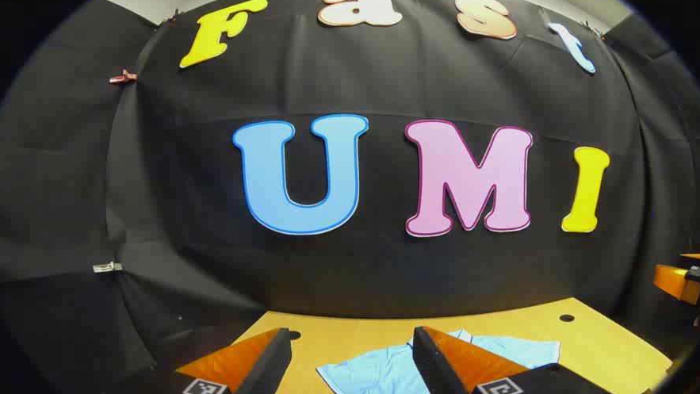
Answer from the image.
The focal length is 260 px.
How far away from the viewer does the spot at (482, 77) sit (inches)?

21.6

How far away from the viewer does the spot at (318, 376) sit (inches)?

16.3

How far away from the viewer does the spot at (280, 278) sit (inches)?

26.4

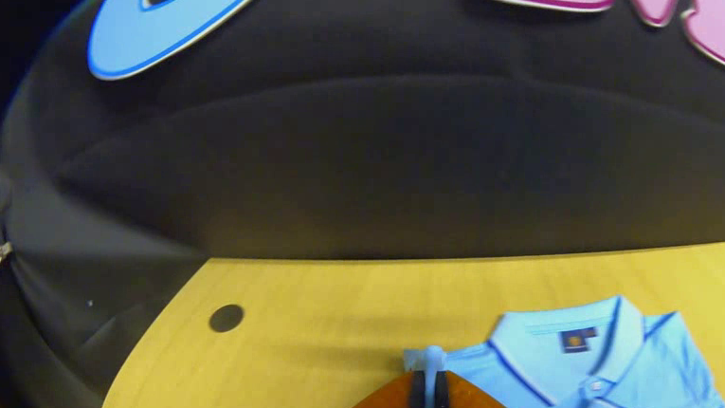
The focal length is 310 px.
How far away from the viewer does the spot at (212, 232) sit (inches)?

15.6

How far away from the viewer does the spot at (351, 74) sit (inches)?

8.6

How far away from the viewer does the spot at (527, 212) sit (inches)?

11.0

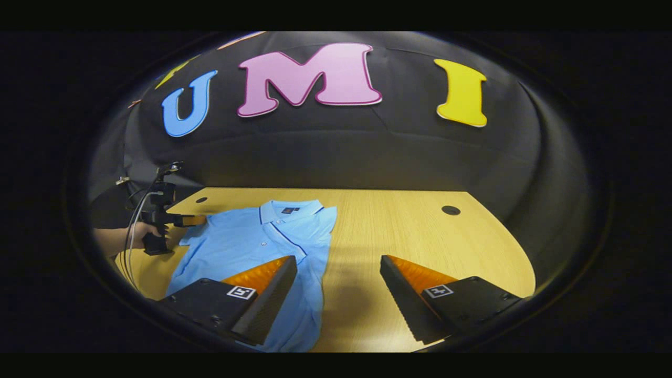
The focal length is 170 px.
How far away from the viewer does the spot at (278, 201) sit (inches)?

19.0

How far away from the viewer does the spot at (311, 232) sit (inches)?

13.7

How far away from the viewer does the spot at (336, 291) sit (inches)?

8.4

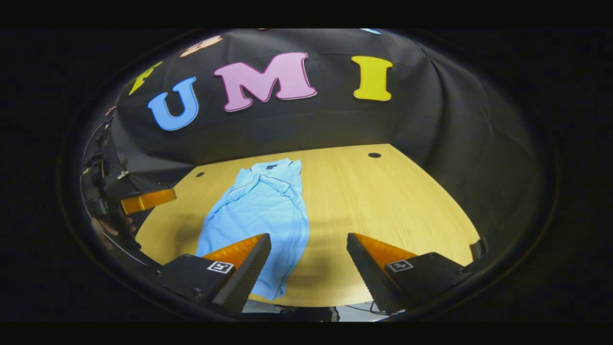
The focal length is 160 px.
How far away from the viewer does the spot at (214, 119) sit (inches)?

22.6

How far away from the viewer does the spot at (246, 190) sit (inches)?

20.3

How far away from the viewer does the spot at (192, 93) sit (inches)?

17.8

